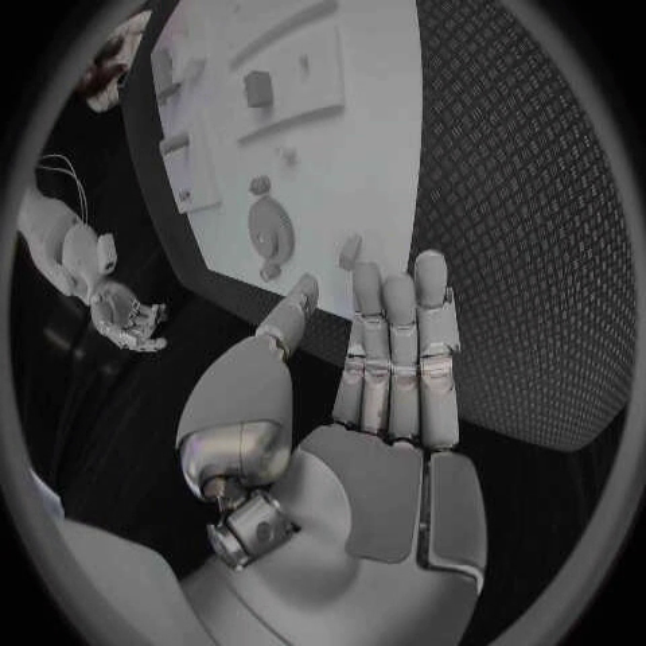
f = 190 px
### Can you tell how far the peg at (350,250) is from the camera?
12.9 centimetres

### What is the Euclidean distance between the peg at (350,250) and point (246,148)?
13.7 centimetres

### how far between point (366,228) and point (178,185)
29.7 centimetres

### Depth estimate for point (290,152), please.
11.9 centimetres

